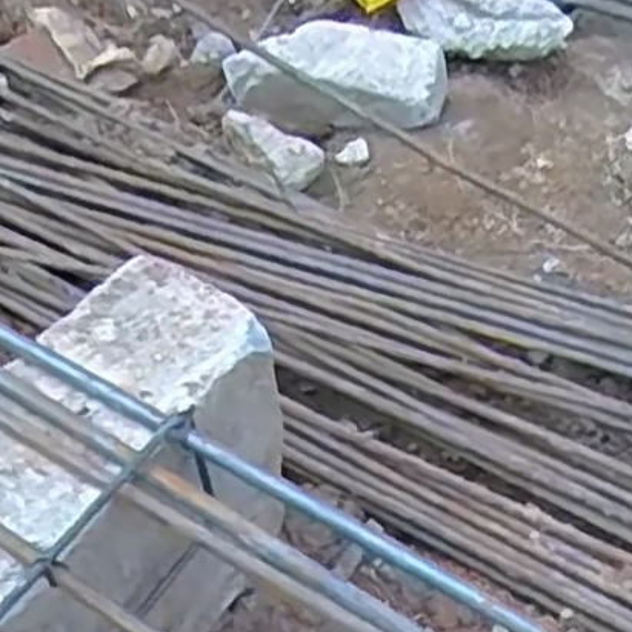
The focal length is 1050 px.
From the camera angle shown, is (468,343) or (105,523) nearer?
(105,523)

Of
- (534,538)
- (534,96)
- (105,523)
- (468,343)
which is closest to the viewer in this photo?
(105,523)

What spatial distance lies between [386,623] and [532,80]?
803mm

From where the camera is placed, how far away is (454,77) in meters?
1.097

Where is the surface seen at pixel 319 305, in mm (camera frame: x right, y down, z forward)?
(3, -8, 786)

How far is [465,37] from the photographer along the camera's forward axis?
1.083 m

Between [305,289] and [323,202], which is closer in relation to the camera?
[305,289]

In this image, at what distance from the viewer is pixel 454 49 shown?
42.71 inches

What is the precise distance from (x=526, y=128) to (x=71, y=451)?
26.98 inches

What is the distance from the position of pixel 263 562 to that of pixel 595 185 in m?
0.670

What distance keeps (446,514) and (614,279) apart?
1.111ft

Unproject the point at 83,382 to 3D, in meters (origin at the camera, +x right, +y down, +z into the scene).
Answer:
(-0.114, 0.033, 0.525)

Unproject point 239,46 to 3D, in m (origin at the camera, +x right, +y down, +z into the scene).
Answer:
(-0.073, -0.259, 1.051)

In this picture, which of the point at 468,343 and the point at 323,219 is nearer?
the point at 468,343

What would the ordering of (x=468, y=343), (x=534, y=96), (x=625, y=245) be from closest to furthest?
1. (x=468, y=343)
2. (x=625, y=245)
3. (x=534, y=96)

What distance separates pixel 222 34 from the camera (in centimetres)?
113.0

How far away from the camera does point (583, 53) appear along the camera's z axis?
1147 mm

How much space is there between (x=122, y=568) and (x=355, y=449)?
24.8cm

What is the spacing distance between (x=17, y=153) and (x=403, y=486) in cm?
43.9

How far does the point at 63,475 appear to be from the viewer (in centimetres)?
48.7

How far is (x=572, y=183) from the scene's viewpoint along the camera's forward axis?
100.4 cm

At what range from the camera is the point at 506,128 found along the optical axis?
1.042 m

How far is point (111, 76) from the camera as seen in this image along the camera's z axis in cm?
105.2
